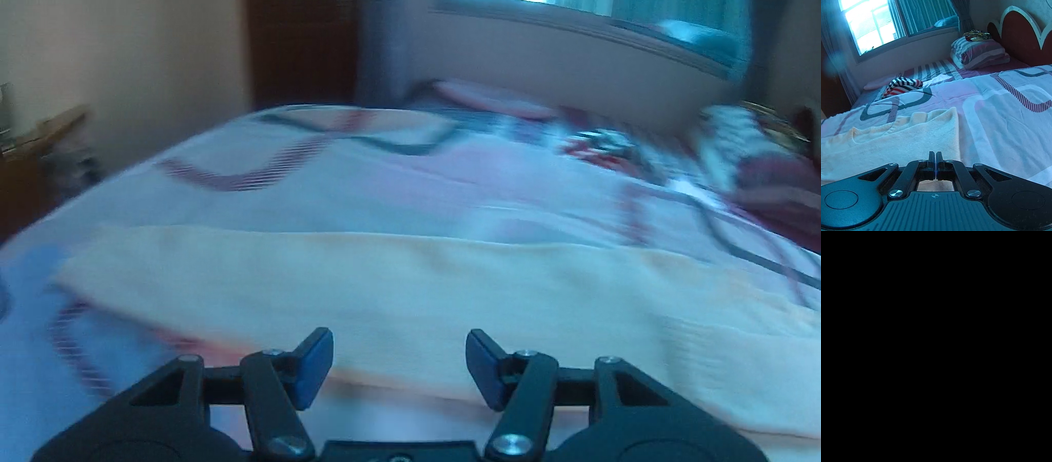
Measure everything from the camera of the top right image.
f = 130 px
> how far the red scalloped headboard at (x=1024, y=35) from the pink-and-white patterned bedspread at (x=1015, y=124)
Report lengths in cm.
122.2cm.
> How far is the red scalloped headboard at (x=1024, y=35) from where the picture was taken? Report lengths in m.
0.872m.
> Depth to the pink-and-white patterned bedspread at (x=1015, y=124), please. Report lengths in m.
0.217m.
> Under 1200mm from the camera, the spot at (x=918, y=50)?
No.
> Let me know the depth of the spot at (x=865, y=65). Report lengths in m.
1.669m.
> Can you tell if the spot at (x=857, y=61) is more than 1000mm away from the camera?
Yes.
